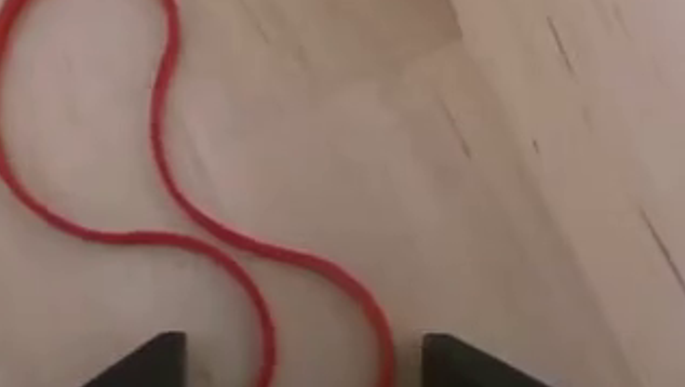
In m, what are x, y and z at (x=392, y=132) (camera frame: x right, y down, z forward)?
(0.007, -0.009, 0.113)

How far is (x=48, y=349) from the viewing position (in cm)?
9.9

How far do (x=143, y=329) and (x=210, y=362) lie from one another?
0.037ft

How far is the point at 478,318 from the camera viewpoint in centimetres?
10.9

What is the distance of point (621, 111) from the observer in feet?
0.39

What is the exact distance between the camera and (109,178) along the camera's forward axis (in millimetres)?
105

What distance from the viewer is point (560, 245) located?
4.45 inches

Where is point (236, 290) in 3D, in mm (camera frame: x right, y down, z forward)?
(-16, 15, 105)

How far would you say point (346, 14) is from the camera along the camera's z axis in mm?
116

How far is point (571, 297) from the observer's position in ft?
0.37

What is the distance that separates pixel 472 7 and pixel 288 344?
0.202 ft

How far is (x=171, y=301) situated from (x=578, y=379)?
6.3 centimetres

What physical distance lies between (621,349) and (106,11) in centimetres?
9.6

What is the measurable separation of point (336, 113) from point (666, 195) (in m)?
0.05

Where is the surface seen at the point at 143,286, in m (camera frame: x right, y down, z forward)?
(-0.030, 0.014, 0.103)

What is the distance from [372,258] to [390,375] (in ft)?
0.06

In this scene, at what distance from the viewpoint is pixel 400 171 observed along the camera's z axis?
0.11m

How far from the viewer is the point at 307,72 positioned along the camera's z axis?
113 millimetres
